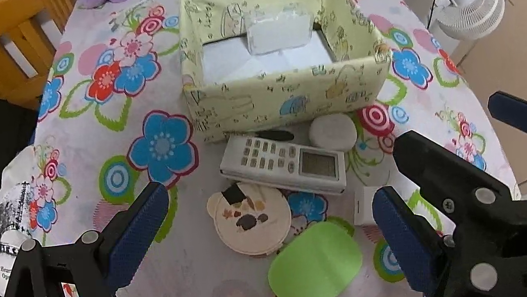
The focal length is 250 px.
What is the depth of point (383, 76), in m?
0.236
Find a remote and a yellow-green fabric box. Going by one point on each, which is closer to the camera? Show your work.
Remote: at (267, 162), depth ≈ 23.2 cm
Yellow-green fabric box: at (212, 12), depth ≈ 28.6 cm
Depths: 23.2 < 28.6
Answer: remote
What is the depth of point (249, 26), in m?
0.289
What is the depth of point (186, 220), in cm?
22.4
